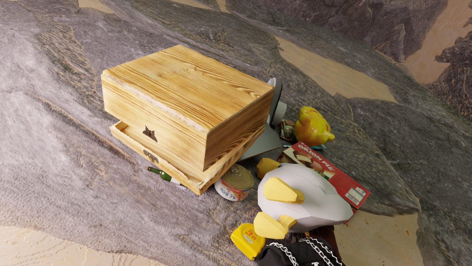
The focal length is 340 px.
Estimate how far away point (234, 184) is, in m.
0.749
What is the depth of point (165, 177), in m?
0.707
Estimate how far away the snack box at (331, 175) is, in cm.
90.6
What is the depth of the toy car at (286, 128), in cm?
109.5
